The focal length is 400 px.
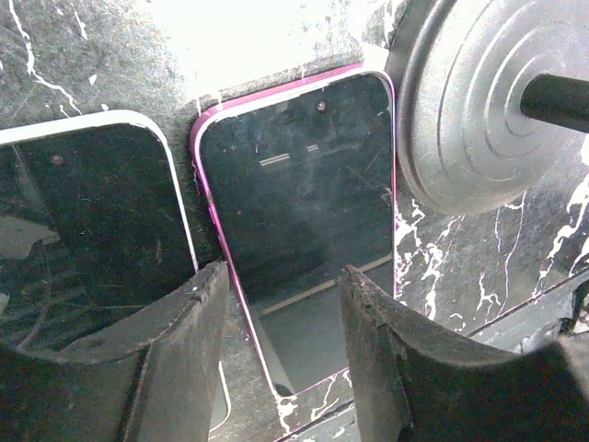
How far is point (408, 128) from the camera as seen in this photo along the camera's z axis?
0.143 m

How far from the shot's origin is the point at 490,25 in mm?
132

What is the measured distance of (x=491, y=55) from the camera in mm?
137

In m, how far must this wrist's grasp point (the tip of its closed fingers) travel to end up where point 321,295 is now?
0.034

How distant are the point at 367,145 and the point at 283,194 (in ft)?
0.116

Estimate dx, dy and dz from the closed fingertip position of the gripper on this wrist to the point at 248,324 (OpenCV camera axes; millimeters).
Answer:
(-15, 24, 18)

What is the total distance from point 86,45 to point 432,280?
19.0 centimetres

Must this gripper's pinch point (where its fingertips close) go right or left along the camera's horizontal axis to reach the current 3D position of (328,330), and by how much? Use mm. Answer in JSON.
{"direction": "right", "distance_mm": 21}

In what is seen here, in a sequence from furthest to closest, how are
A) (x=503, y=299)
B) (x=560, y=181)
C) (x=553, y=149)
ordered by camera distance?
(x=503, y=299) → (x=560, y=181) → (x=553, y=149)

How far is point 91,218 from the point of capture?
116mm

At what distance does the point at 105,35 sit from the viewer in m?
0.102

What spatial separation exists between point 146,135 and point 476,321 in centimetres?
23.8

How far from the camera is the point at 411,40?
0.440ft

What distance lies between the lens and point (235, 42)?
0.383ft

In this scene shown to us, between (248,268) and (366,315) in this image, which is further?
(248,268)

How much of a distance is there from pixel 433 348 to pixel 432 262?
0.147 m

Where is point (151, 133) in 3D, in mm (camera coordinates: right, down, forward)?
(-40, -24, 110)

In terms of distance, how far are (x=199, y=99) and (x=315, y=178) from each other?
0.154ft

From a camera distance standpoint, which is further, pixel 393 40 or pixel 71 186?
pixel 393 40

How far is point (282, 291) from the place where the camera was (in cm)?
16.2

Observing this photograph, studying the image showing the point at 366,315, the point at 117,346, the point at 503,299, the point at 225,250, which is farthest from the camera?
the point at 503,299

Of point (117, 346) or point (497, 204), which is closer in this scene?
point (117, 346)

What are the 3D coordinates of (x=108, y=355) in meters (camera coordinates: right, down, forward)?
(-0.031, 0.022, 0.064)

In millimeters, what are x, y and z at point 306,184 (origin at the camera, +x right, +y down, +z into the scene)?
(4, -13, 141)

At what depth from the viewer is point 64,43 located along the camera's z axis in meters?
0.099

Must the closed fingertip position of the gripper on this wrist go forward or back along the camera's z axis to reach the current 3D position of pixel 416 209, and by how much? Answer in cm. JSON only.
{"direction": "forward", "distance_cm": 3.6}
